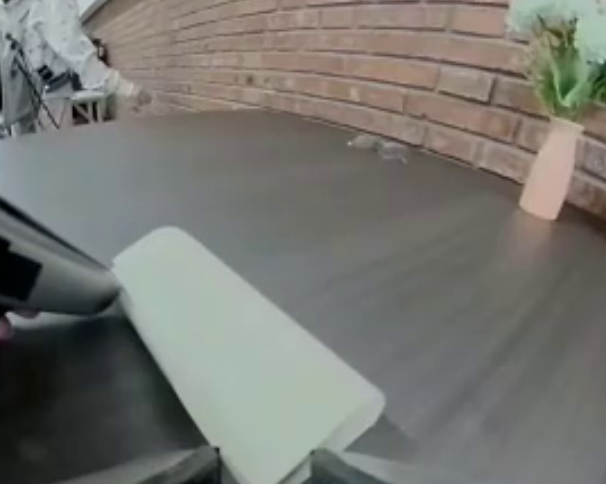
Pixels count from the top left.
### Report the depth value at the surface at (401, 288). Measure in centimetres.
The camera is 23.4 cm from the surface at (401, 288).

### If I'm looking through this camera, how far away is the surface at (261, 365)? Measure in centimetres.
Around 11.8 cm.

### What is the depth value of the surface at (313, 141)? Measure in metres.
Looks like 0.654 m.

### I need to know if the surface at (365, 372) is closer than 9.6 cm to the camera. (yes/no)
No.

